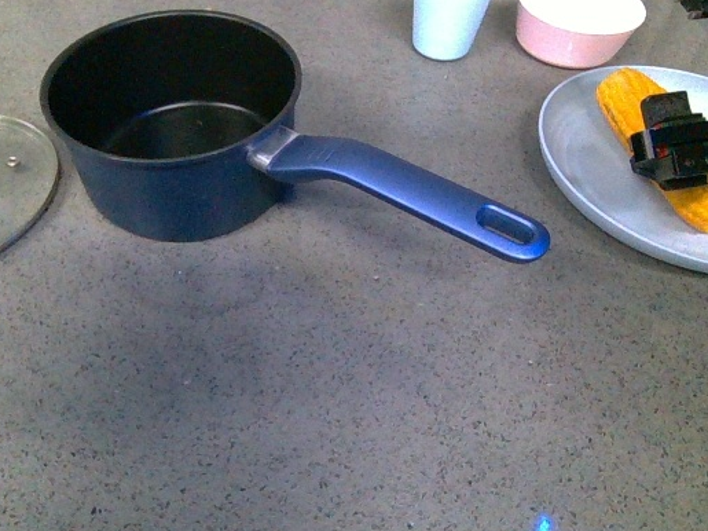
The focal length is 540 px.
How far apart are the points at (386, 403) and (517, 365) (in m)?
0.086
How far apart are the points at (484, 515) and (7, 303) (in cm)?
31.3
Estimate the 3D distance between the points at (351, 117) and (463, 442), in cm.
29.0
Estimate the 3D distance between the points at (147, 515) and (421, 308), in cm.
19.8
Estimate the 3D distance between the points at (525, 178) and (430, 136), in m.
0.085
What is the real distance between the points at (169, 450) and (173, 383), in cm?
3.9
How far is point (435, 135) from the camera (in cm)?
46.3
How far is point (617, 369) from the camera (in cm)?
33.1
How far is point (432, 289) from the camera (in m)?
0.364
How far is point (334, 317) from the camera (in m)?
0.347
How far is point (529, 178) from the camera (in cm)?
43.5
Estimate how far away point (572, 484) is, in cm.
28.8
